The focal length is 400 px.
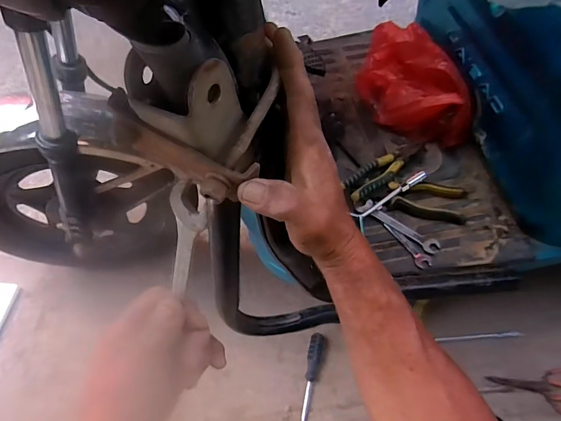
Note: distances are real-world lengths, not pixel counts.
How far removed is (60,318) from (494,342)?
1.005 meters

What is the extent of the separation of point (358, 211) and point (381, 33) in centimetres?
38.5

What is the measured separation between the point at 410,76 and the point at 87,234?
72.6cm

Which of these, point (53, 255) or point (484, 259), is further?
point (53, 255)

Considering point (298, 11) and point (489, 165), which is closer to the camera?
point (489, 165)

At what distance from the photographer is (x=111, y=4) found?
0.739ft

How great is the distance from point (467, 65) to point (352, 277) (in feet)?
1.962

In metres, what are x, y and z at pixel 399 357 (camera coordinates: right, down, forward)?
(0.095, 0.116, 0.316)

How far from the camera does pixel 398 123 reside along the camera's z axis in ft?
2.571

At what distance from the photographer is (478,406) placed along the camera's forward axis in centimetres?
31.3

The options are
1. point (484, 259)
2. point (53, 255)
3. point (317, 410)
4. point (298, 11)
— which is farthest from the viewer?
point (298, 11)

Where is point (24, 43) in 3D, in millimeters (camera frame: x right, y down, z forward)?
(-291, -191, 472)

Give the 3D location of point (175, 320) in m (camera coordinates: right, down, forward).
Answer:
(-0.080, 0.084, 0.313)

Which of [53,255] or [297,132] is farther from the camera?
[53,255]

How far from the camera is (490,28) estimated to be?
0.650 meters

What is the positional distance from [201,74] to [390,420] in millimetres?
294

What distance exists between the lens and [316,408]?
2.638 feet

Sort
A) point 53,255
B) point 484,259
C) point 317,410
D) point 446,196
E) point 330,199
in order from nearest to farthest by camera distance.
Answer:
point 330,199
point 484,259
point 446,196
point 317,410
point 53,255

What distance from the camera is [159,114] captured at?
9.94 inches

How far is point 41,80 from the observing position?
1.685ft

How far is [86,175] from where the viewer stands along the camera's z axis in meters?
0.719

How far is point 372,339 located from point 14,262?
42.24 inches

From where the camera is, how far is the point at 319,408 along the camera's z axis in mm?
804
